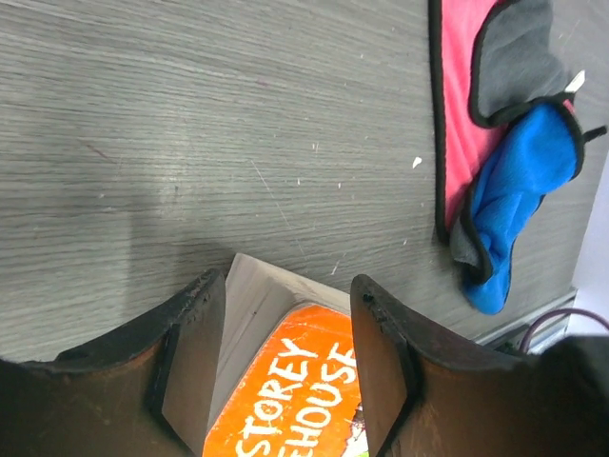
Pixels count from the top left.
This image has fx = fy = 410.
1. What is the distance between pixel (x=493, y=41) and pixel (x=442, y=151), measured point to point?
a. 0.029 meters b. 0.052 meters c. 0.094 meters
c.
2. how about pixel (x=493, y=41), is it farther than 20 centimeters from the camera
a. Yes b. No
a.
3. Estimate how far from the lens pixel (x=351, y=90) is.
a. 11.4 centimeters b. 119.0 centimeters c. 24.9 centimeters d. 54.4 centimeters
c.
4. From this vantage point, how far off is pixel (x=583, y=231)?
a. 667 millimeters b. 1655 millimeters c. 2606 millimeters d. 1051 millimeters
a.
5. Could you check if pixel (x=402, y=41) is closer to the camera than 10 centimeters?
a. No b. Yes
a.
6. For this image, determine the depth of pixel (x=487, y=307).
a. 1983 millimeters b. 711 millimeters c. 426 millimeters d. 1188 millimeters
c.
